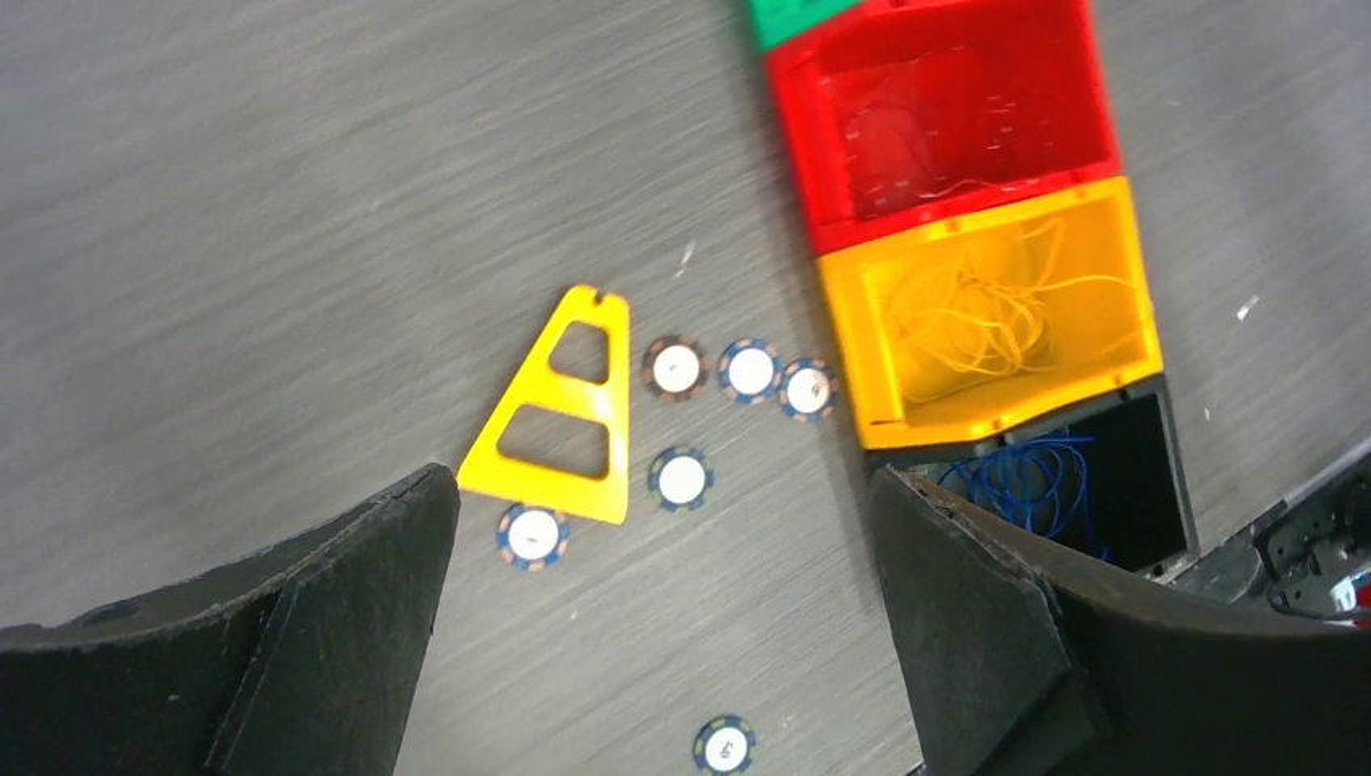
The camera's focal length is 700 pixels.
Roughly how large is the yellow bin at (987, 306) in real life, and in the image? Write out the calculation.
Actual size ~ 18.3 cm
Edge pixels: (844, 359), (1145, 283)
Size in the image = sqrt((1145 - 844)**2 + (359 - 283)**2) = 310 px
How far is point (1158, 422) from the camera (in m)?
0.418
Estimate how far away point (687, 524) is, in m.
0.429
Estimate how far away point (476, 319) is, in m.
0.395
